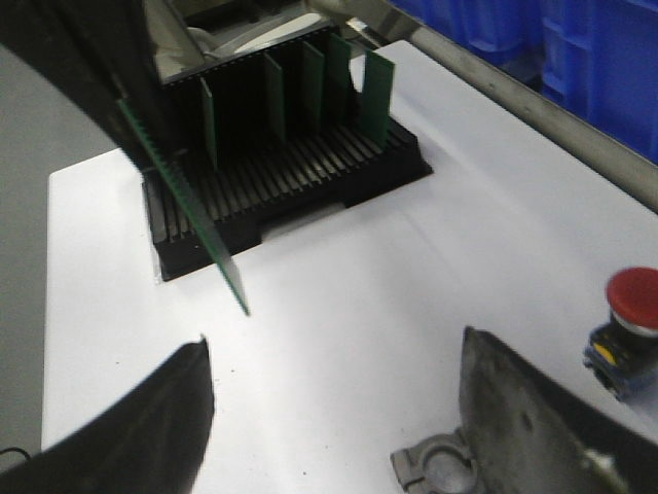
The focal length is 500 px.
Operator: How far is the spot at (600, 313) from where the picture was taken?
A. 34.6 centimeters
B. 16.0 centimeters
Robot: A
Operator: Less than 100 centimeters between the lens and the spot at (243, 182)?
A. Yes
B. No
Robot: A
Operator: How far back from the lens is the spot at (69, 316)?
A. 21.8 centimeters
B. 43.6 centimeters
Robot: B
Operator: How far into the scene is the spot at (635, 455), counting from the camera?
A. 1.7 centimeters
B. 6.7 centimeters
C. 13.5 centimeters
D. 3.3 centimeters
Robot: B
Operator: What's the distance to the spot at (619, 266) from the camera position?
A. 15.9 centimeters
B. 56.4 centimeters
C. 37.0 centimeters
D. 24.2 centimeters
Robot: C
